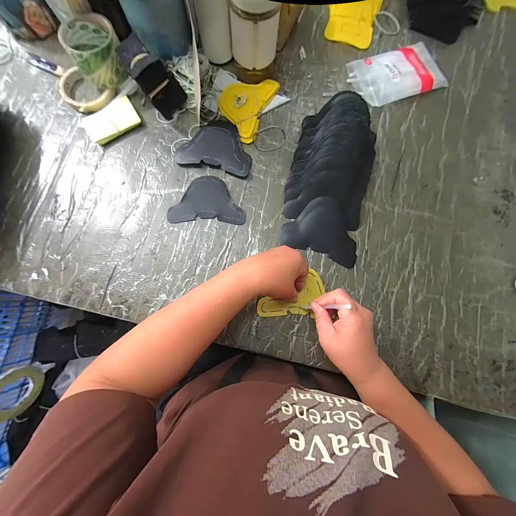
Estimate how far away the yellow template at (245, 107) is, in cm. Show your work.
Edges: (273, 80), (242, 143)
Real size ≈ 13.7 cm
Apparent size = √((273 − 242)² + (143 − 80)²) = 70 px
Focal length ≈ 220 px
Depth = focal length × real size / apparent size = 220 × 13.7 / 70 = 43.1 cm
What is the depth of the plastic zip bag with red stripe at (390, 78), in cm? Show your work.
Edges: (352, 88), (436, 63)
Real size ≈ 17.8 cm
Apparent size = √((436 − 352)² + (88 − 63)²) = 88 px
Depth = focal length × real size / apparent size = 220 × 17.8 / 88 = 44.5 cm
